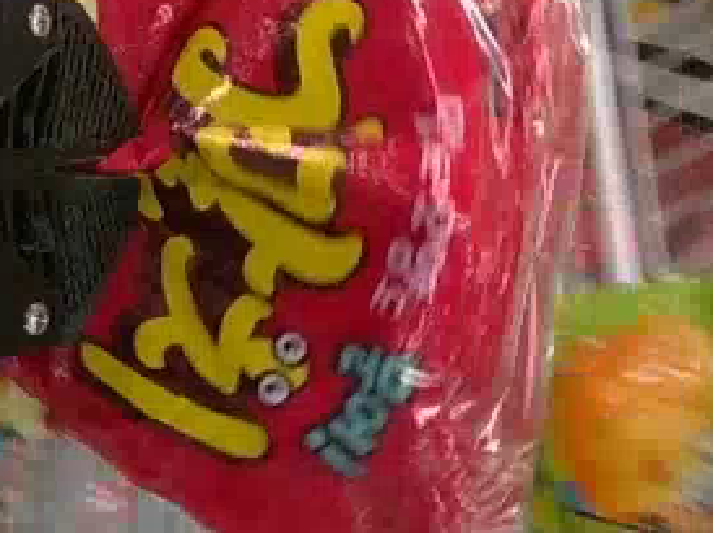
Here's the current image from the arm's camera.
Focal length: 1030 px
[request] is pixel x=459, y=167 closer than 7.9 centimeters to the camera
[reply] No.
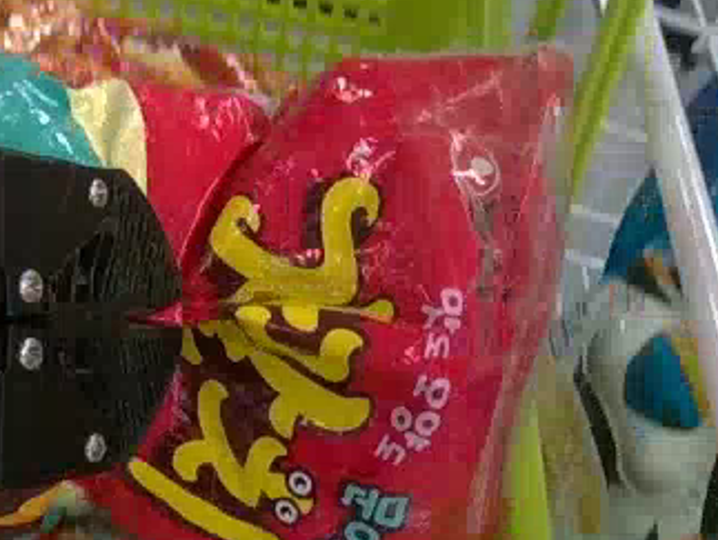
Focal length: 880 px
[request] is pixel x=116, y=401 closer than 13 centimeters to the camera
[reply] No.
